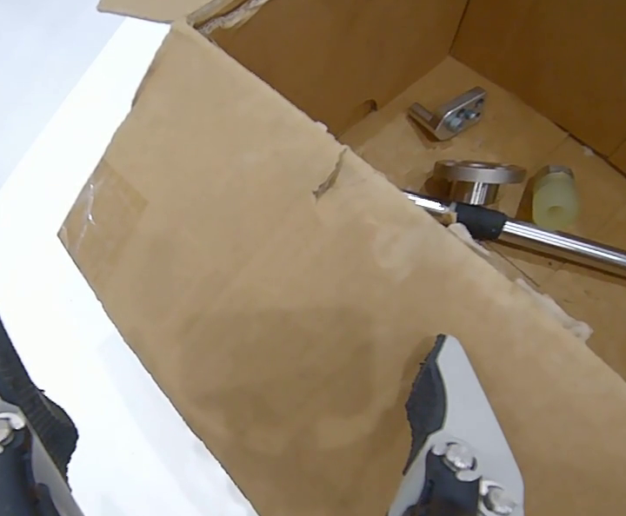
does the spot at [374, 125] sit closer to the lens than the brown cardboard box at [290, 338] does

No

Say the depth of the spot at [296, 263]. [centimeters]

Around 12.6 centimeters

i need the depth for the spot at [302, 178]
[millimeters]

Around 130 millimeters

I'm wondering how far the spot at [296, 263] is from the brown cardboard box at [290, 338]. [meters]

Around 0.022 meters

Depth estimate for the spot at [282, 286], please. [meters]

Around 0.126 meters

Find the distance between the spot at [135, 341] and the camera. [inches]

Around 5.5 inches

